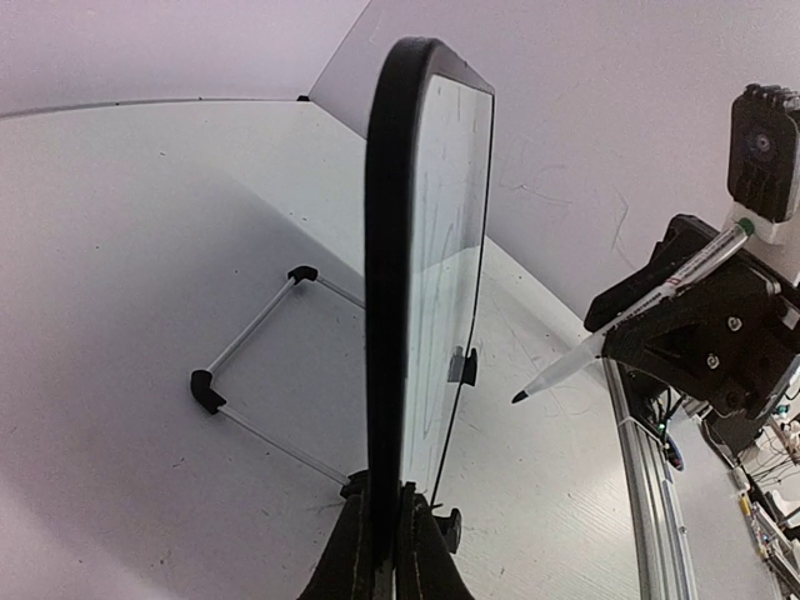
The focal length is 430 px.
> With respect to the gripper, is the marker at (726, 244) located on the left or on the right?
right
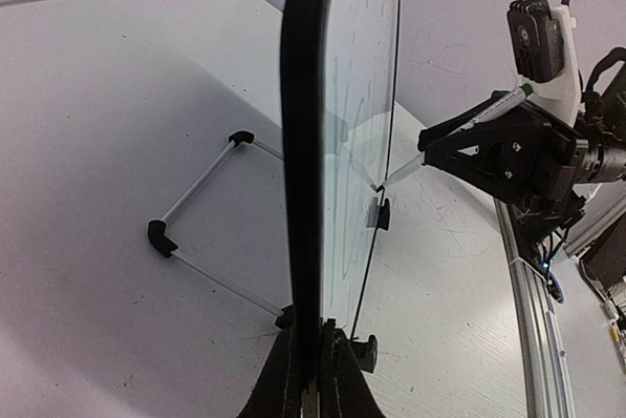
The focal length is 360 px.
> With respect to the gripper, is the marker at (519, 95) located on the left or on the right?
right
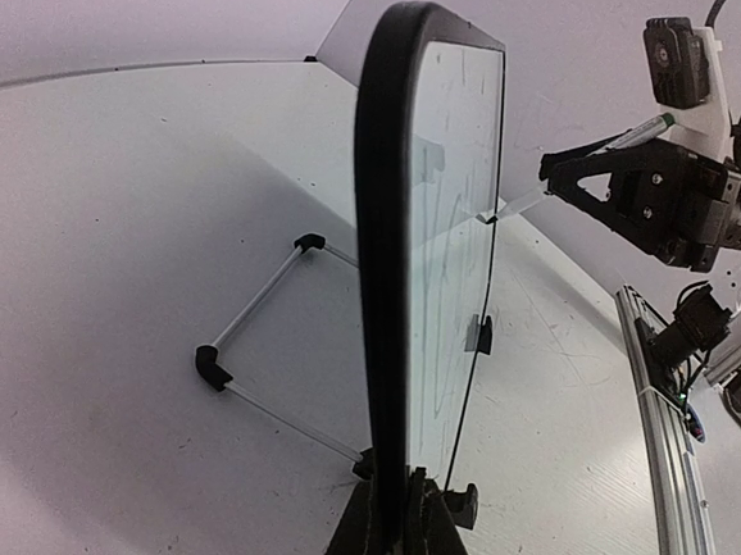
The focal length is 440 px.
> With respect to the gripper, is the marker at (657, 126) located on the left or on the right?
right
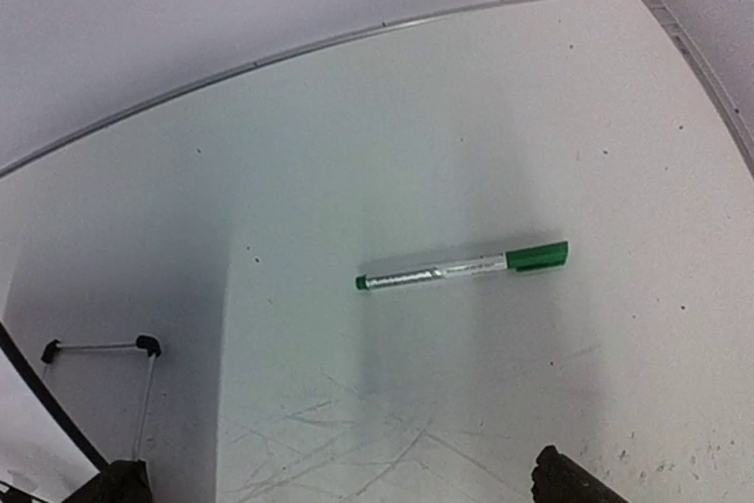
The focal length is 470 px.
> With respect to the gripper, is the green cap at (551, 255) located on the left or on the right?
right
